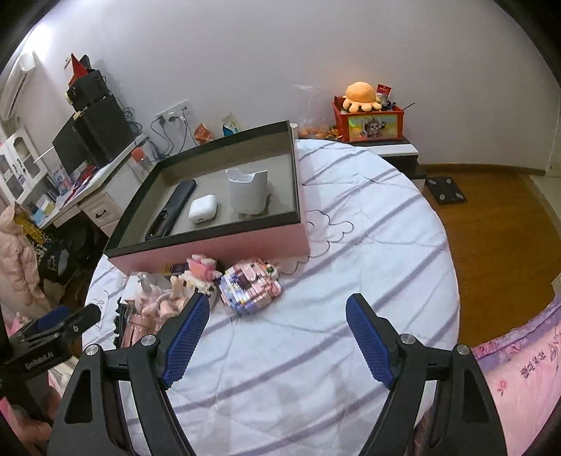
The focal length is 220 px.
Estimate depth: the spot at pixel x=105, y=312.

0.240 meters

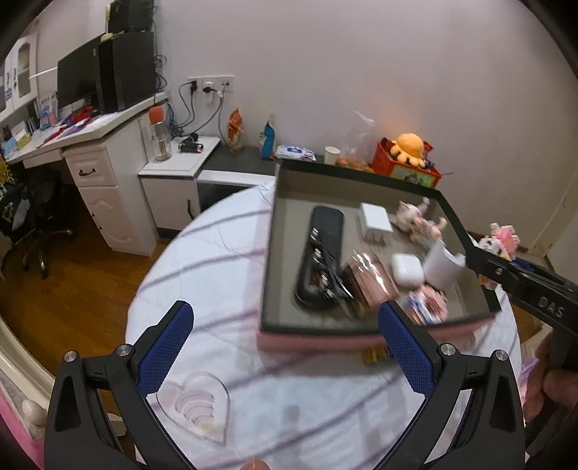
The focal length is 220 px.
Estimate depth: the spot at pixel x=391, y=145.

0.956 meters

